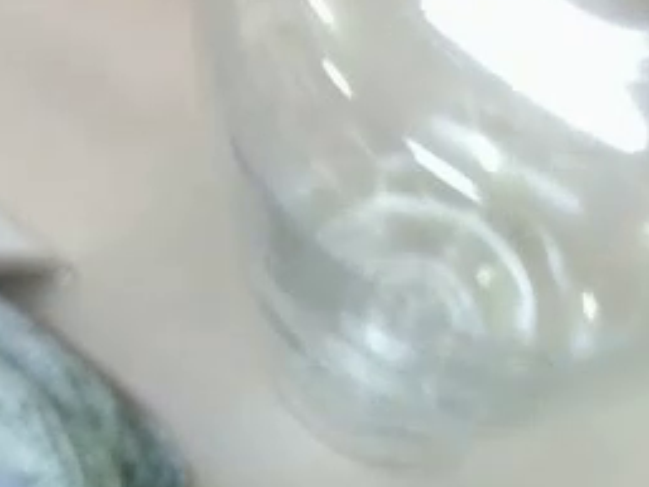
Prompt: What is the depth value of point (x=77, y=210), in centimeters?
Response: 26.1 cm

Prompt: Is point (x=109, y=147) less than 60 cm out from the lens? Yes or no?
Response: yes

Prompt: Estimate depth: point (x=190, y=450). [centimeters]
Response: 24.4 cm

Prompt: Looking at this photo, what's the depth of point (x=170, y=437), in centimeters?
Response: 24.5 cm

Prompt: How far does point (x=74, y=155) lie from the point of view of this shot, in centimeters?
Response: 26.5 cm

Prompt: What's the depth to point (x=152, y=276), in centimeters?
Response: 25.7 cm

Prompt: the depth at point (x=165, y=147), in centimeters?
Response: 26.7 cm

